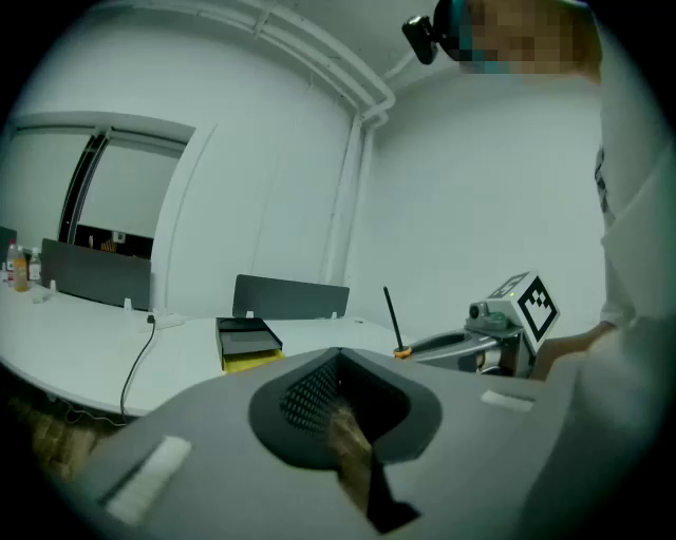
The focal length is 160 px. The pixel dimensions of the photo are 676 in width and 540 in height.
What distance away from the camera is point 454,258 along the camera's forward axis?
85.5 cm

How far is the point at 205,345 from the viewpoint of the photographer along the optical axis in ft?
1.457

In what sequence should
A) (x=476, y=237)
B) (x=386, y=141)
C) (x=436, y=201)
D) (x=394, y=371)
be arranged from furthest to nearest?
(x=386, y=141) > (x=436, y=201) > (x=476, y=237) > (x=394, y=371)

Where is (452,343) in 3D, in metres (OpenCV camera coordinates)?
(0.146, 0.096, 0.168)

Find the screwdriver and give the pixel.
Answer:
(393, 320)

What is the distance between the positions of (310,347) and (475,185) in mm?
1367

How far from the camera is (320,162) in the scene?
113.4cm

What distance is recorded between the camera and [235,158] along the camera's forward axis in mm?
742

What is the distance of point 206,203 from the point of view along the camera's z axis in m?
0.683

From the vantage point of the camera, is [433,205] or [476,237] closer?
[476,237]

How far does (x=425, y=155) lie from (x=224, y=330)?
1702 mm

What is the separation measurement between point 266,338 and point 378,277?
91.4 cm

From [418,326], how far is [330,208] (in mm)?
1086

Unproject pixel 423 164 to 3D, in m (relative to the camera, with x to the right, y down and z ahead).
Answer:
(0.678, -0.845, 1.056)

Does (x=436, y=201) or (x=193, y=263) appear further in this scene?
(x=436, y=201)

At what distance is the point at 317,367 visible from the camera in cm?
7.4

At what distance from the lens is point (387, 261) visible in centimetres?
118.8

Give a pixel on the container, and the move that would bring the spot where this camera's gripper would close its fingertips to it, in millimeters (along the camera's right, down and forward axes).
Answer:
[249,344], offset (-302, 198, 350)

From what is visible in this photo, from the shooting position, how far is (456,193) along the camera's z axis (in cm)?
87.1
